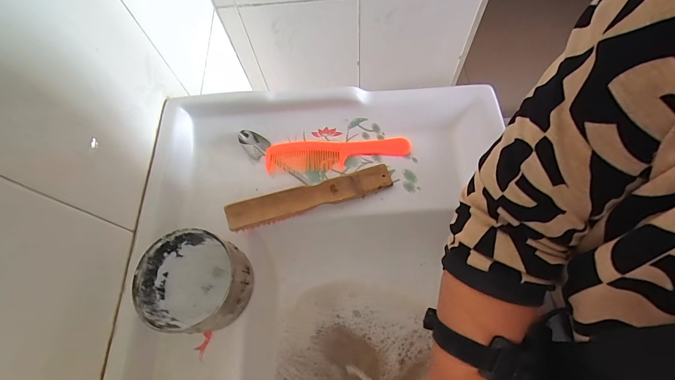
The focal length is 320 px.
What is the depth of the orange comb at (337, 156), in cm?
44.4
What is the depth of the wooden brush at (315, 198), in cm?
41.2
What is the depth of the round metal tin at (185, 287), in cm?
35.3
